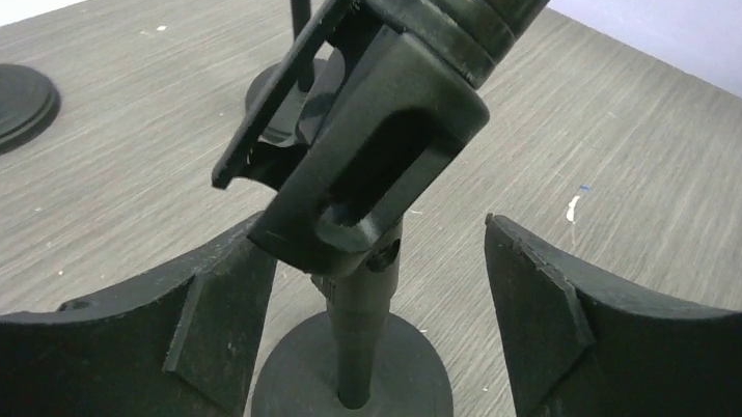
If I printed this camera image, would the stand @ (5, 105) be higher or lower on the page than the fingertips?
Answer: higher
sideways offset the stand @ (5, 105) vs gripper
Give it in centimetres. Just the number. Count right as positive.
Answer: -31.4
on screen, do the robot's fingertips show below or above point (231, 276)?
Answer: above
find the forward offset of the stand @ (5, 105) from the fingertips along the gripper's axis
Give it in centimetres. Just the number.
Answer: 19.5
